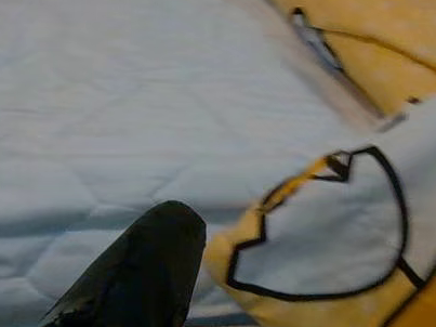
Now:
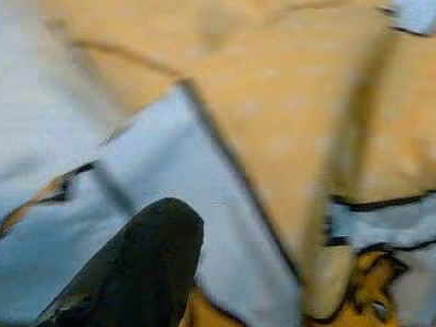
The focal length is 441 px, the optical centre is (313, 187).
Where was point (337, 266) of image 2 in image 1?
out of view
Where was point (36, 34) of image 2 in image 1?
[267, 18]
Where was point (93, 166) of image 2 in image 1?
[373, 150]
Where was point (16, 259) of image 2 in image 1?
[292, 229]
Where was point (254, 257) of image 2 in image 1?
out of view
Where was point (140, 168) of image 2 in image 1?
[421, 157]
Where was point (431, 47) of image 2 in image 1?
out of view
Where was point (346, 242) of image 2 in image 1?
out of view
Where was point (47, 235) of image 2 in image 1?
[323, 210]
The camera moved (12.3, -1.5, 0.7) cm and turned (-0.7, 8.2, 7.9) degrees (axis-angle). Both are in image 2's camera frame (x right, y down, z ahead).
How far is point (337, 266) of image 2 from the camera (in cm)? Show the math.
In image 1: out of view, so can't triangulate
Depth ≈ 27.0 cm
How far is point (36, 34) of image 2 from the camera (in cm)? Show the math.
In image 1: (267, 18)
Lens distortion: small
Without the rotation = (267, 18) rotated by (0.7, -8.2, -7.9) degrees = (177, 19)
Shift in x = 177 − 36 = 141 px
Pixels from centre = 177 − 313 = -136 px
Depth = (focal length × move right − pixels from centre × move ahead) ÷ shift = (441 × 12.3 − (-136) × 0.7) ÷ 141 = (5424.3 − (-95.2)) ÷ 141 = 5519.5 ÷ 141 = 39.1 cm
